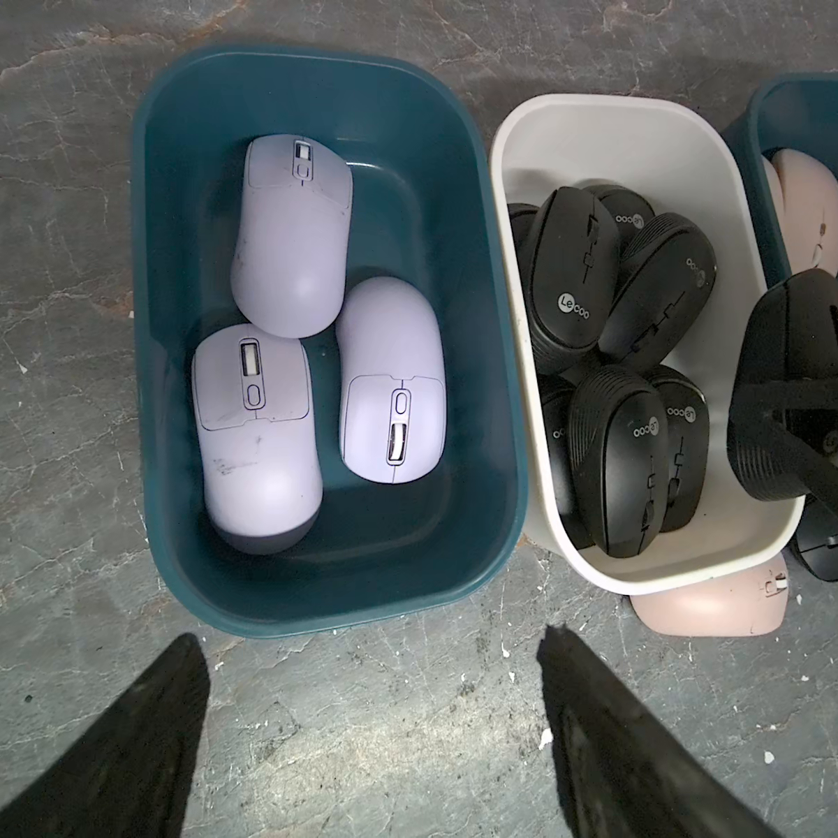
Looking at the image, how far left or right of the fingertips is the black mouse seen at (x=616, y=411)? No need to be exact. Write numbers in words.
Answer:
right by twelve centimetres
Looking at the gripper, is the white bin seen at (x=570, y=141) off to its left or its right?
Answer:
right
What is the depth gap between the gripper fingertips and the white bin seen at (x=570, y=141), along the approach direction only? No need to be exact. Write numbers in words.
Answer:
twenty-five centimetres
